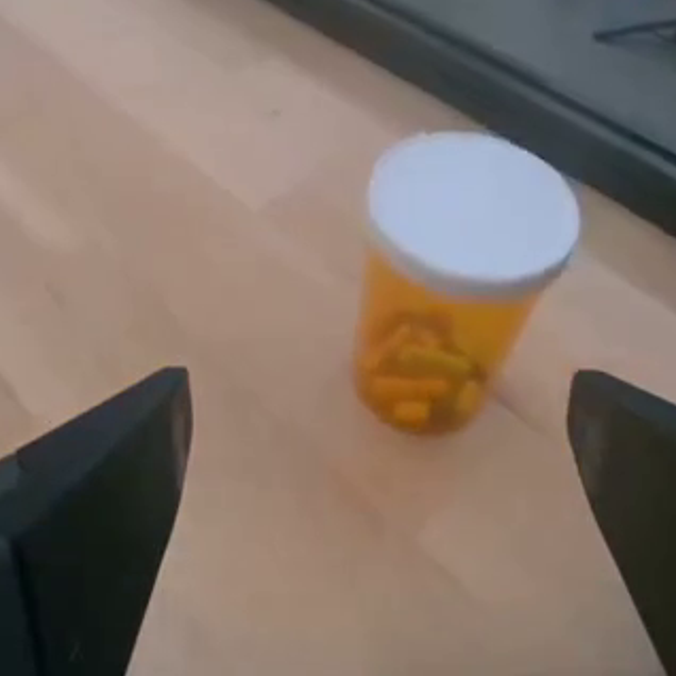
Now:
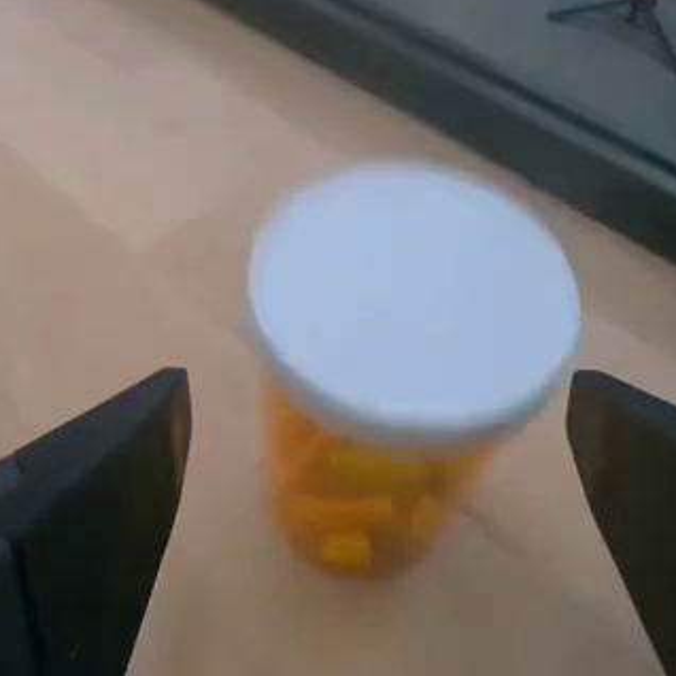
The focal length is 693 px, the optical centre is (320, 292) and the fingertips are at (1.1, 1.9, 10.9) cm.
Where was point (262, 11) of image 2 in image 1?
[343, 25]
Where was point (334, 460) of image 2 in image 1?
[403, 357]
